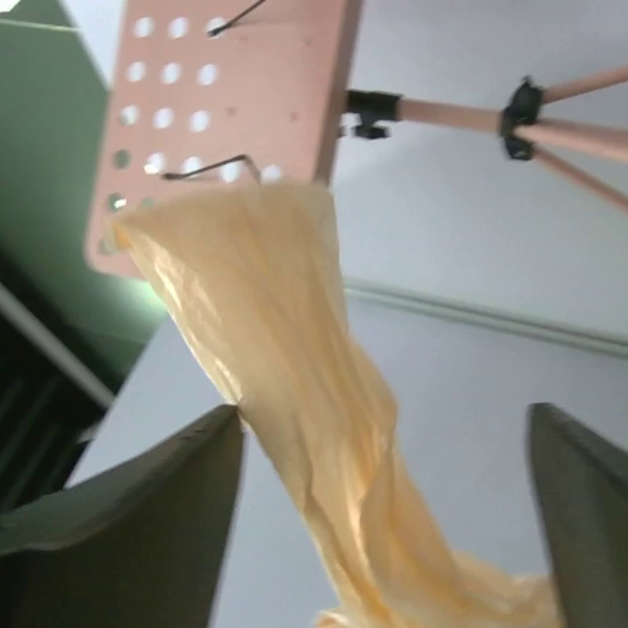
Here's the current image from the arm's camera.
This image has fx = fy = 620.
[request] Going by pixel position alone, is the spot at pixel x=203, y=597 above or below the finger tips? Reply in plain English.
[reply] In the photo, the spot at pixel x=203, y=597 is below the finger tips.
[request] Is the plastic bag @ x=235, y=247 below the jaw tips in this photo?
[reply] No.
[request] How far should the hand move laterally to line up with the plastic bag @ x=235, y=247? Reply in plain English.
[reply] Just about 36 millimetres left.
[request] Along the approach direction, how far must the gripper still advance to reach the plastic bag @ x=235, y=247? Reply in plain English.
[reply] Around 30 millimetres forward.
